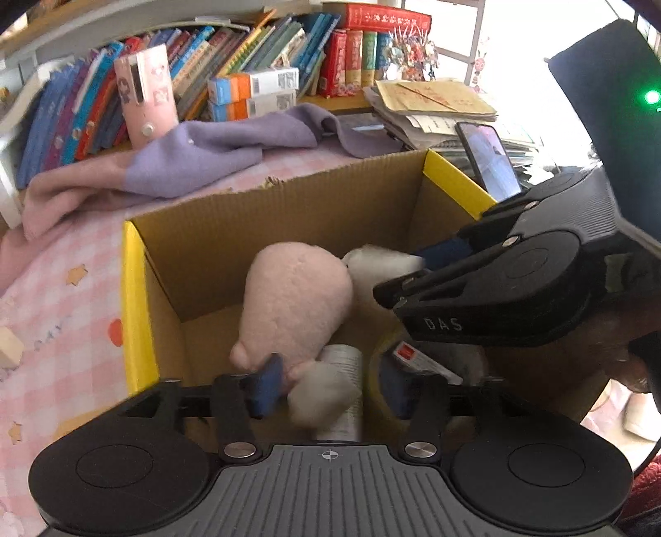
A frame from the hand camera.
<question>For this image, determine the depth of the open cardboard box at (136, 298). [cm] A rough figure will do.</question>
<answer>Along the camera's viewing axis, the open cardboard box at (136, 298) is 14 cm out.</answer>
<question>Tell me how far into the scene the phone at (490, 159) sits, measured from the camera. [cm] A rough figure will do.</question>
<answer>The range from the camera to the phone at (490, 159) is 37 cm.</answer>
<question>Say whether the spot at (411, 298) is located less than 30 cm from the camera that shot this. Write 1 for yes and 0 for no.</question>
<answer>1</answer>
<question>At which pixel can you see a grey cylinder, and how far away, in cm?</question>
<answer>(350, 369), 20 cm</answer>
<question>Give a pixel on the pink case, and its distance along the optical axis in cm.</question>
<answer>(145, 95), 32 cm</answer>
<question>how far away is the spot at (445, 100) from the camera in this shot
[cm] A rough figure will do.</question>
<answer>From the look of it, the spot at (445, 100) is 41 cm from the camera.</answer>
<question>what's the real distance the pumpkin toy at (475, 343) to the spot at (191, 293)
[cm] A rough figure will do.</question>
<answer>I'd need a view that shows the pumpkin toy, and this one doesn't.</answer>
